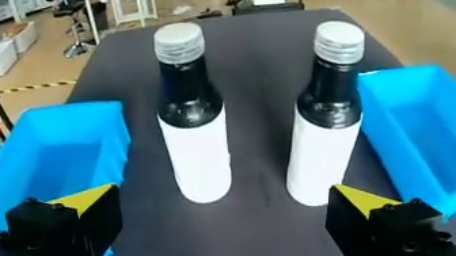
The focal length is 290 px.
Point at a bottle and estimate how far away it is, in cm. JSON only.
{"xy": [329, 103], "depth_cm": 22.8}
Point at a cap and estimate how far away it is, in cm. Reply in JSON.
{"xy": [338, 44], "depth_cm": 20.2}
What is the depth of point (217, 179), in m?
0.295
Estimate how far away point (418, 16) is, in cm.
268.2
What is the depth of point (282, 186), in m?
0.325
